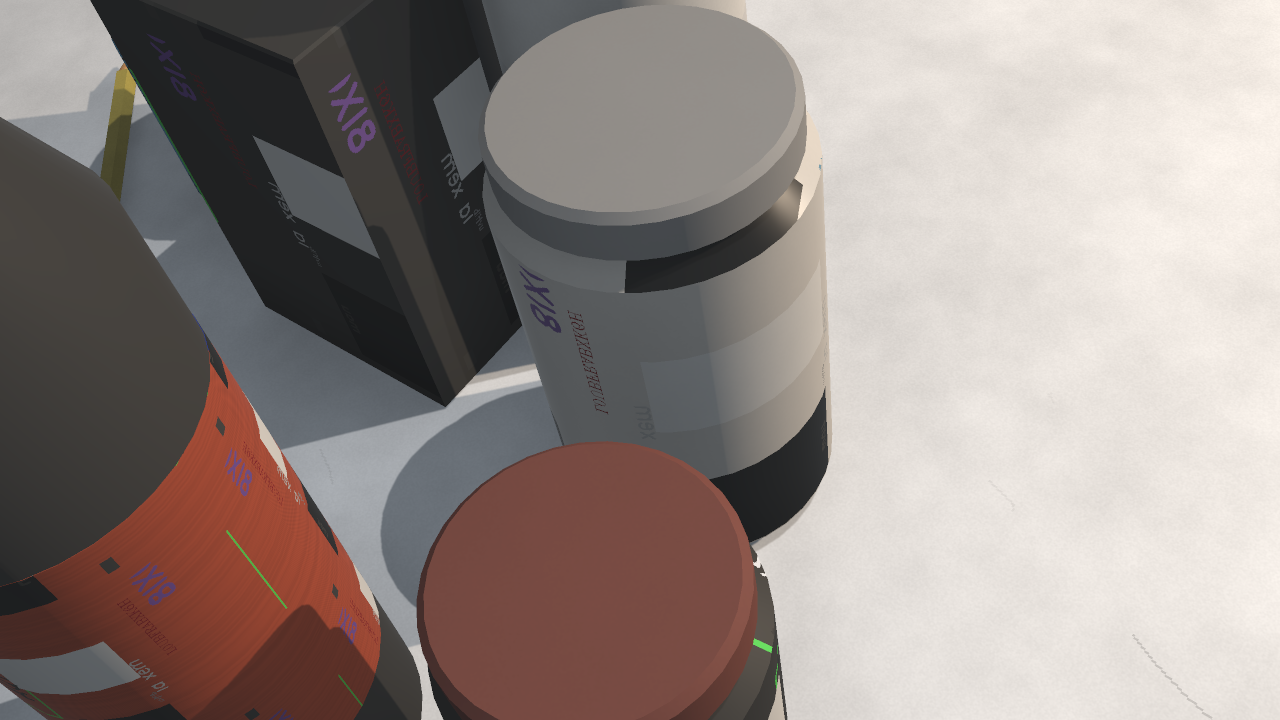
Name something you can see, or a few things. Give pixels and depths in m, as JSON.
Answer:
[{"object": "jar", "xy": [670, 245], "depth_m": 0.270}]

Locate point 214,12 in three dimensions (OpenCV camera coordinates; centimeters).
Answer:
(-11.3, -9.2, 32.8)

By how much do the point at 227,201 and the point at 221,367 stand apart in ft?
0.566

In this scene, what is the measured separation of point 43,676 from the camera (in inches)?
9.63

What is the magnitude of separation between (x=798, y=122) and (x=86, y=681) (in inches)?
7.45

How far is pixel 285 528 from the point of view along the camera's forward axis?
27.0cm

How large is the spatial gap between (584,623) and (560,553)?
1.6 centimetres

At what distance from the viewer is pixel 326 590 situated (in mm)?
291

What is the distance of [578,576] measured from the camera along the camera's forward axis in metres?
0.239

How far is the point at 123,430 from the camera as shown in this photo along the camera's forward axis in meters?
0.215

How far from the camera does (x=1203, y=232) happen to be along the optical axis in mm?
424

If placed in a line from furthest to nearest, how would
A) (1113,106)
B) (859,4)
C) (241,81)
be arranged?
(859,4) > (1113,106) > (241,81)

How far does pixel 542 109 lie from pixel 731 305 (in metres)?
0.064

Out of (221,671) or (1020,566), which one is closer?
(221,671)

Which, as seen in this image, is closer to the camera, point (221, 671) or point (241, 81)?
point (221, 671)

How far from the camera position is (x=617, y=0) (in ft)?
1.059

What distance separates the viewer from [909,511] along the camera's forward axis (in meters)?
0.373

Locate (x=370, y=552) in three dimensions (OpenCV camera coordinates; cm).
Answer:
(-8.5, 6.1, 39.1)
